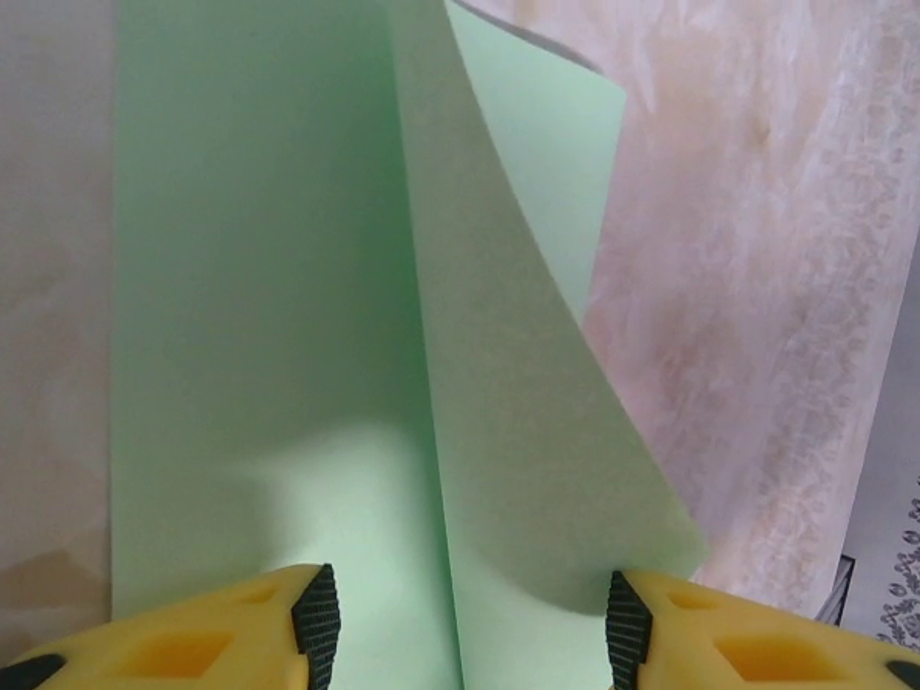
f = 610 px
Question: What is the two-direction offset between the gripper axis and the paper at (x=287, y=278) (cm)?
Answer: left: 3 centimetres, up: 5 centimetres

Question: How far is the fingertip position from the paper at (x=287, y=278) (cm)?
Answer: 6 centimetres

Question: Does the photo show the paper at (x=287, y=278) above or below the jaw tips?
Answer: above

